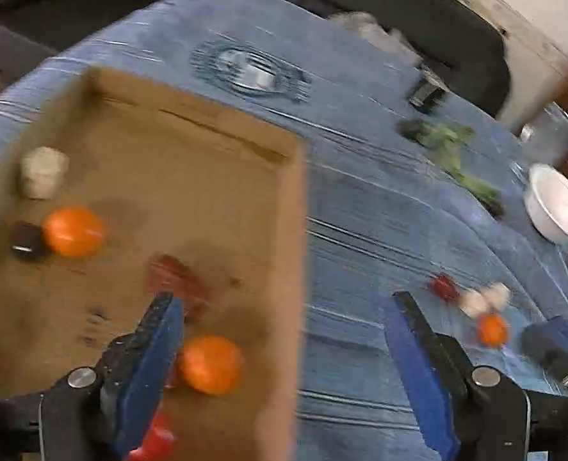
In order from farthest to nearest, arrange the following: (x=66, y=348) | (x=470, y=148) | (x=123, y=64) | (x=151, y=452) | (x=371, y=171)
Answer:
(x=470, y=148) → (x=371, y=171) → (x=123, y=64) → (x=66, y=348) → (x=151, y=452)

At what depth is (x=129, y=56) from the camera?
1.175 feet

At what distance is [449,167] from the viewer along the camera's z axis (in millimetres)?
497

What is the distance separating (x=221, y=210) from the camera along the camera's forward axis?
0.987 ft

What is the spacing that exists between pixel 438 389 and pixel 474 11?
171.1cm

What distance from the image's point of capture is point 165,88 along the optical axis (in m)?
0.309

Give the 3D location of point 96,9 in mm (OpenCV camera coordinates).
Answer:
(-623, -711, 1040)

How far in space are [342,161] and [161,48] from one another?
0.789 feet

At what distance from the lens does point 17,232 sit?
197 mm

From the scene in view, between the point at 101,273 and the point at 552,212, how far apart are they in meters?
0.666

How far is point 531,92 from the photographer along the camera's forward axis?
148.4cm

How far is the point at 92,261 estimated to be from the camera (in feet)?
0.745

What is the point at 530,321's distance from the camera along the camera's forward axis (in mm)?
385

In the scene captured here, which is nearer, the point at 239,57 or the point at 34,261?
the point at 34,261

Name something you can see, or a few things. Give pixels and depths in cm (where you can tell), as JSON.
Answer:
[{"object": "red tomato", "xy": [152, 445]}, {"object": "white bowl", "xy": [559, 205], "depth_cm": 55.8}, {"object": "white chunk", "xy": [43, 171], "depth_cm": 22.3}, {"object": "blue checked cloth", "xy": [369, 212], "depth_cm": 37.9}, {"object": "shallow cardboard box", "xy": [296, 212], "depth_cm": 29.3}]

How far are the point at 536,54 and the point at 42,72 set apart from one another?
1.817 metres

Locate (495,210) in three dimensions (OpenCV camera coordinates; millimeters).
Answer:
(290, -22, 486)

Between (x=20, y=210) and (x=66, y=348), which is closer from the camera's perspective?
(x=66, y=348)
